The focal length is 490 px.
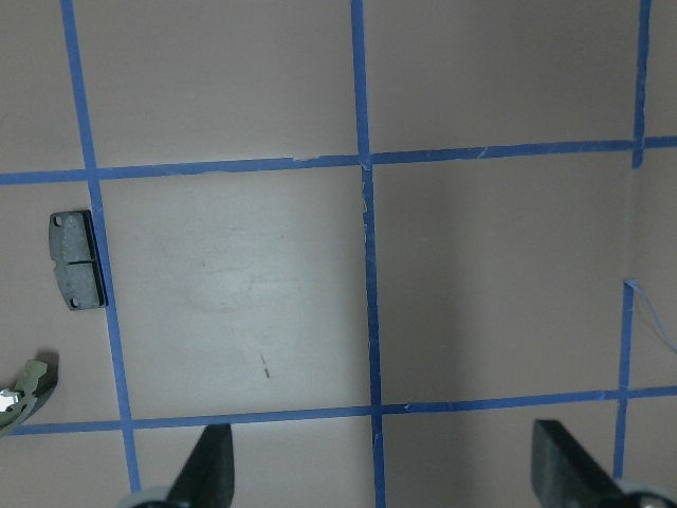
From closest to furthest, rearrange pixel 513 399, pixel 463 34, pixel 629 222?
pixel 463 34
pixel 629 222
pixel 513 399

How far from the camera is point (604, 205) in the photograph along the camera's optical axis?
0.444 meters

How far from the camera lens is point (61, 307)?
1.480 ft

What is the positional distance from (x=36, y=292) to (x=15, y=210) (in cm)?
7.6

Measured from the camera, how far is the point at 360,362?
18.39 inches

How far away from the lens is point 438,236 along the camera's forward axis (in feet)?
1.464

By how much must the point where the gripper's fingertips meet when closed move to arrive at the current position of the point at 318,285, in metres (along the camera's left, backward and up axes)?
(0.033, -0.292, 0.031)

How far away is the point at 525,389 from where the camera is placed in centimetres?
47.5

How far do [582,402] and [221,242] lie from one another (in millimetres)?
379

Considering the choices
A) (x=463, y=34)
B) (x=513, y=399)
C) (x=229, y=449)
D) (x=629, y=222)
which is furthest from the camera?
(x=513, y=399)

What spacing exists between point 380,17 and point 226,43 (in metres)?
0.131

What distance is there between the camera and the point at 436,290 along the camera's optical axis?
0.456 metres

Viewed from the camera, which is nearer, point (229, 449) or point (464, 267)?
point (229, 449)

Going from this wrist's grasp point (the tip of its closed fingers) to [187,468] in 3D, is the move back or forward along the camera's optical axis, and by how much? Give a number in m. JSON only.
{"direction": "back", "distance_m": 0.041}

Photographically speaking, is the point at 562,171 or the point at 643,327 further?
the point at 643,327

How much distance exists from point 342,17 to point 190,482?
15.42 inches

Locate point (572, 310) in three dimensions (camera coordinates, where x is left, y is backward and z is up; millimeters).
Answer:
(-218, -461, -51)

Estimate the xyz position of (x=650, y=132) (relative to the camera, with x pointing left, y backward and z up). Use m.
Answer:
(-0.273, -0.433, 0.109)

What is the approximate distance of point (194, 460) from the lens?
12.2 cm

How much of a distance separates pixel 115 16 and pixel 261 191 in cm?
18.6

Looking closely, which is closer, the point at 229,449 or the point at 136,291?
the point at 229,449

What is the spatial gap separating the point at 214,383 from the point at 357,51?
329 millimetres

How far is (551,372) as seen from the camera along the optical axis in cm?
47.3

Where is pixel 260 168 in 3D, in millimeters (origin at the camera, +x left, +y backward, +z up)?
(71, -432, 77)

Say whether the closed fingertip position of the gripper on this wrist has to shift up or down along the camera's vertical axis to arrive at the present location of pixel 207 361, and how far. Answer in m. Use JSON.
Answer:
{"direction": "down", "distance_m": 0.042}

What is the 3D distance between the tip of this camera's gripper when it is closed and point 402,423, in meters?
0.340

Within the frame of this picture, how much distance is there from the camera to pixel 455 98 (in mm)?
424
